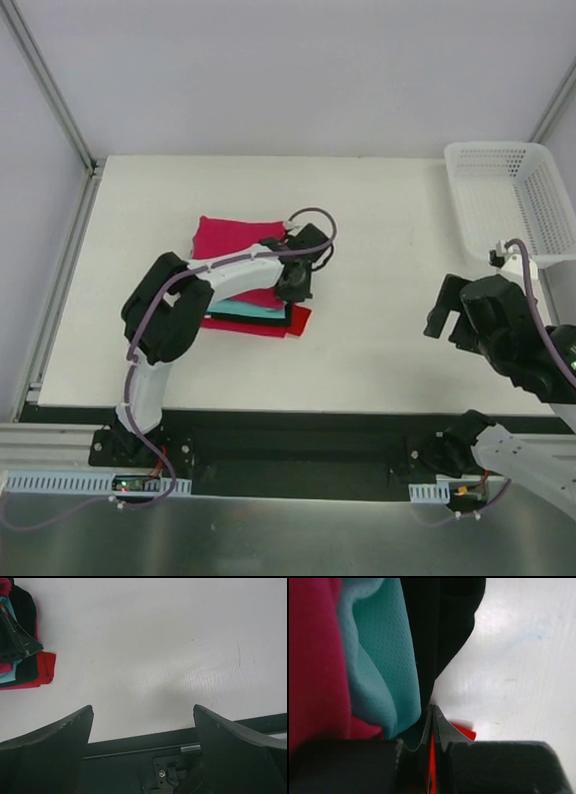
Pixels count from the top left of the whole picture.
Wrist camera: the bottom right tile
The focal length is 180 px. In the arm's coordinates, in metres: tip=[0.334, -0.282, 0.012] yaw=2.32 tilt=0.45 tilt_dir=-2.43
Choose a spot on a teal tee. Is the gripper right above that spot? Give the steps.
Teal tee: at (374, 668)
Spot straight below the gripper: (431, 709)
Offset right in the image ≈ -0.031 m
Offset up in the image ≈ 0.048 m
Image right, in the arm's axes = (cos(yaw), sin(yaw)) = (cos(2.32), sin(2.32)) = (-0.681, 0.732)
Image up, in the arm's axes = (-sin(yaw), cos(yaw)) = (-0.732, -0.681)
Move = offset right × image right + offset up × image up = -0.031 × (-0.681, 0.732) + 0.048 × (-0.732, -0.681) = (-0.014, -0.055) m
Goal = tip + move = (0.334, -0.282) + (-0.014, -0.055) = (0.320, -0.337) m
Distance to move = √((-0.014)² + (-0.055)²) = 0.057 m
Lined up (within 0.02 m)? 0.057 ≥ 0.02, so no
